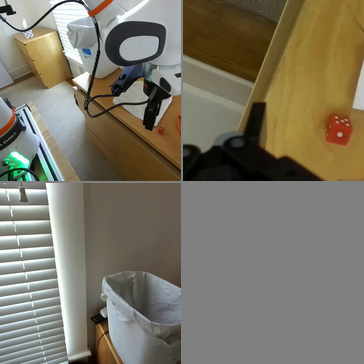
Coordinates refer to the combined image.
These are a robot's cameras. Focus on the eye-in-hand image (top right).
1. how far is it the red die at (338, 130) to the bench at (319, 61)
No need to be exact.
About 2 inches
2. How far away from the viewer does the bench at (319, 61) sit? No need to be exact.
About 8 inches
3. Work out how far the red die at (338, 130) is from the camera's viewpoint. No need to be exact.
About 8 inches
